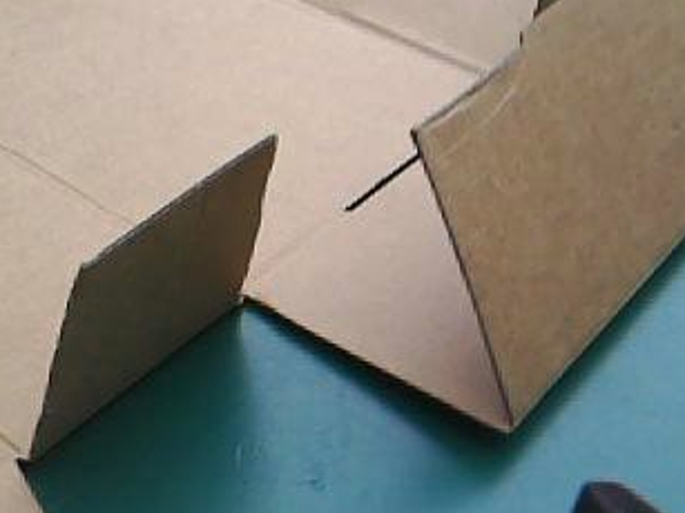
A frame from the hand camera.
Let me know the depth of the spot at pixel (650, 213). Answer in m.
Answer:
about 0.387 metres
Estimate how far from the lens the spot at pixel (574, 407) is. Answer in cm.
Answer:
about 35.6 centimetres
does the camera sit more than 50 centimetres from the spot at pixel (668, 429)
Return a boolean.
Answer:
false
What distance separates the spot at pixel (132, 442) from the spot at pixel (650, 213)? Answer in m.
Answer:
about 0.191 metres
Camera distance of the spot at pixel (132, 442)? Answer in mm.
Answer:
about 326 millimetres
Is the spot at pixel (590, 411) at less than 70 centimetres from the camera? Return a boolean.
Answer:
true
